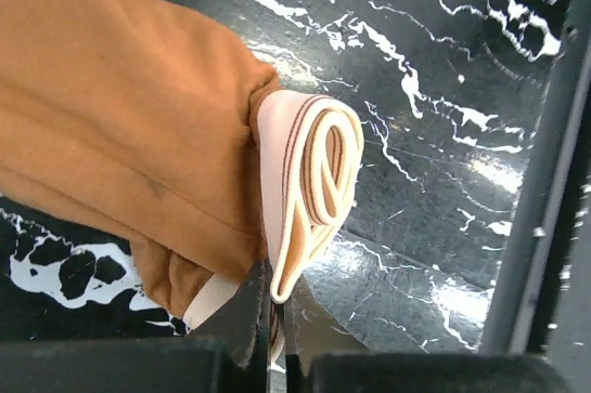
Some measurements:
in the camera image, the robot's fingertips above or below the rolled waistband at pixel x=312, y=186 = Below.
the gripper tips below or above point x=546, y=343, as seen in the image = Above.
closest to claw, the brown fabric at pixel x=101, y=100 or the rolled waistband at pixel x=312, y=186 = The rolled waistband.
